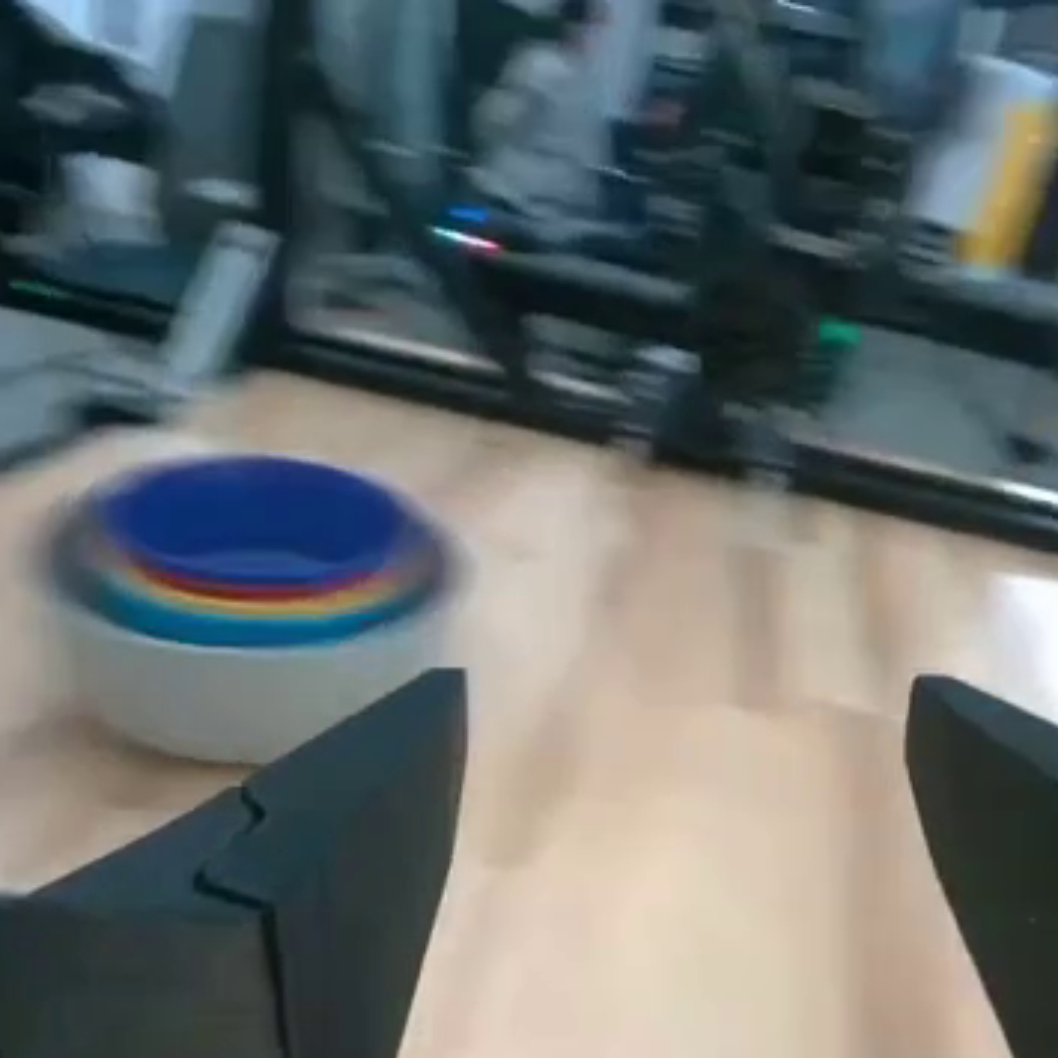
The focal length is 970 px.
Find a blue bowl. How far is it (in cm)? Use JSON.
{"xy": [254, 520], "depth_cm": 40.7}
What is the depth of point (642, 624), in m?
0.503
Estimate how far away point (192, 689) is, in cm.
31.7
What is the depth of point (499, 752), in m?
0.383
